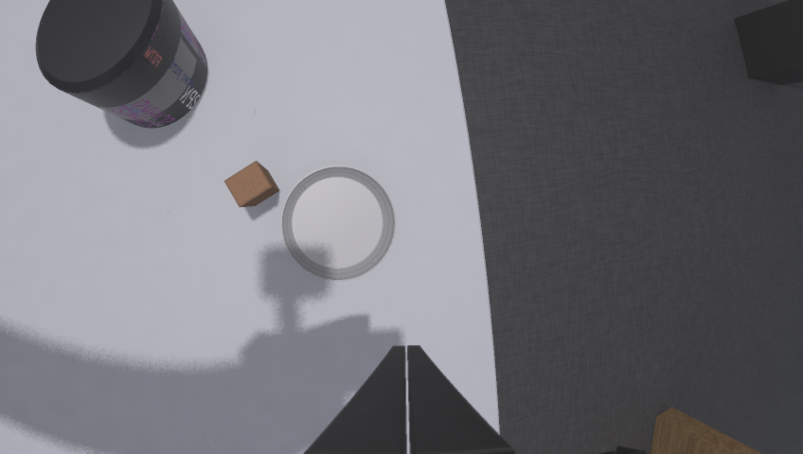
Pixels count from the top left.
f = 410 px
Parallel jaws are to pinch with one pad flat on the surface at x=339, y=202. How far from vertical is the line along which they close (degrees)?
0
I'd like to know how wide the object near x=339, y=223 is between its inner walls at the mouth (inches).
3
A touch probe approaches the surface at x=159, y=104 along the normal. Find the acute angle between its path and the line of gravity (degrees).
90
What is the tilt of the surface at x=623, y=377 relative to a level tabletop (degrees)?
0
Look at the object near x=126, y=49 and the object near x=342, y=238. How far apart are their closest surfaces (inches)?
4
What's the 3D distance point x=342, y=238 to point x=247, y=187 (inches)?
4
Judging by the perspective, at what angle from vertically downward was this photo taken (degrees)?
14
